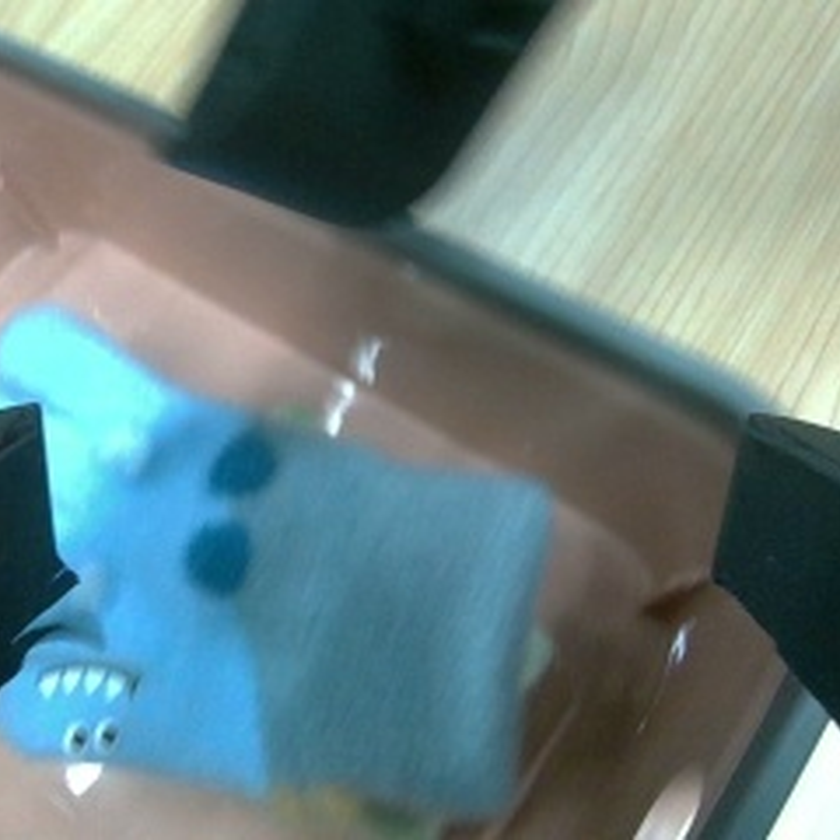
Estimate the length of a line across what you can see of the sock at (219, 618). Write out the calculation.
True size ≈ 7.1 cm
Endpoints: (188, 778), (259, 414)
Apparent size = sqrt((259 - 188)^2 + (778 - 414)^2) = 371 px
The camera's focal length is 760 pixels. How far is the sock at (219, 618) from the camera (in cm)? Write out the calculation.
Depth = focal length * true size / apparent size = 760 * 7.1 / 371 = 14.5 cm
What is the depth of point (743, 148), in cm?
23.4
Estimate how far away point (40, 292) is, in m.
0.271
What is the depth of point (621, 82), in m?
0.253
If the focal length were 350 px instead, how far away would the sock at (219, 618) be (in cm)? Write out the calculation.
Depth = focal length * true size / apparent size = 350 * 7.1 / 371 = 6.7 cm
